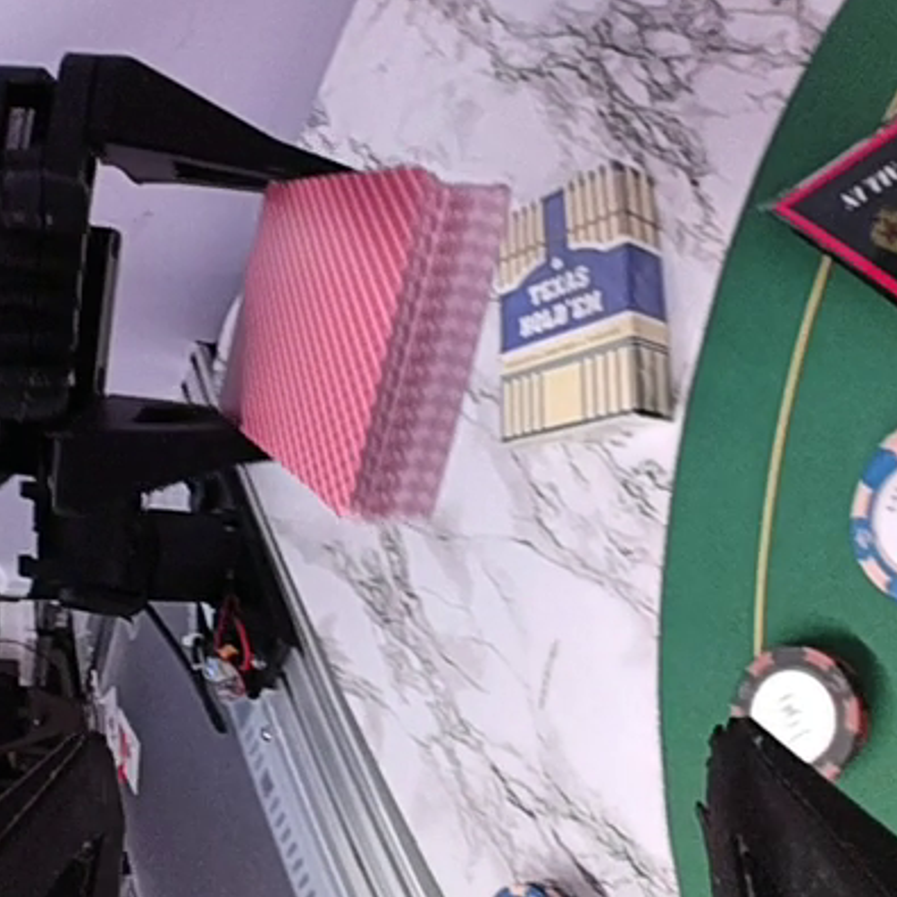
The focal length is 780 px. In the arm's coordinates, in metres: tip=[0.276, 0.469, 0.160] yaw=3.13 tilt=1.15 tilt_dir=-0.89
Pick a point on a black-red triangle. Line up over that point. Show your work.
Black-red triangle: at (873, 207)
Going straight down, the gripper lands at: (853, 680)
Gap right in the picture ≈ 0.028 m
Gap up in the picture ≈ 0.119 m
Picture right, in the arm's axes = (cos(yaw), sin(yaw)) = (cos(3.13), sin(3.13)) = (-1.000, 0.012)
Picture up, in the arm's axes = (-sin(yaw), cos(yaw)) = (-0.012, -1.000)
Move = gap right * picture right + gap up * picture up = 0.028 * (-1.000, 0.012) + 0.119 * (-0.012, -1.000) = (-0.029, -0.119) m
Target = tip + move = (0.276, 0.469) + (-0.029, -0.119) = (0.247, 0.350) m
Distance to move = sqrt((-0.029)^2 + (-0.119)^2) = 0.122 m
Lined up already (within 0.02 m)? 0.122 >= 0.02, so no
